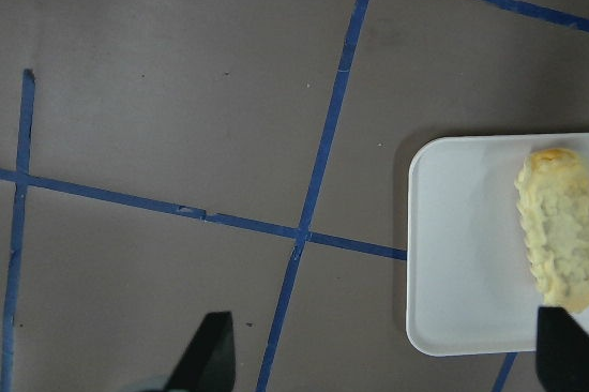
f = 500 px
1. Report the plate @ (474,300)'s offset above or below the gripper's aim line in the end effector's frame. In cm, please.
Move 12.9cm down.
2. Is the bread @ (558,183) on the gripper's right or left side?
Confirmed: right.
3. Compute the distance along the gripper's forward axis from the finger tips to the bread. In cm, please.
Something like 24.7cm.
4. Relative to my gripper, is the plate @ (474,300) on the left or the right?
Right, as far as I can tell.
